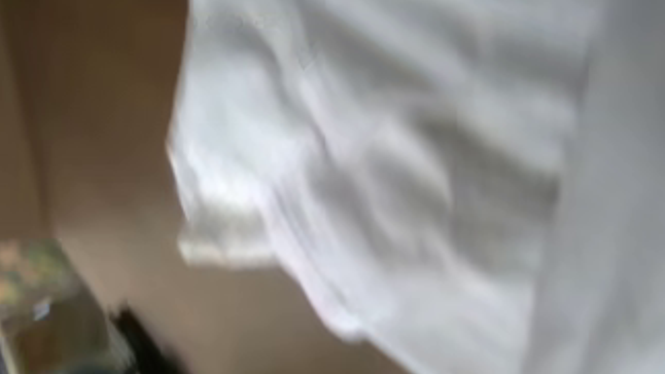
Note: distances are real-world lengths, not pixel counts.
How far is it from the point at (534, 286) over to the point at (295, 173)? 13.5cm
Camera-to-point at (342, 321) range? 29.7cm
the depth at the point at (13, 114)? 81.1cm
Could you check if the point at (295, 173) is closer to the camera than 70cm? yes
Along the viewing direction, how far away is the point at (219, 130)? 35.8cm
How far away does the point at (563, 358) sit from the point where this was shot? 19.6cm
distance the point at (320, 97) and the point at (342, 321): 9.9cm
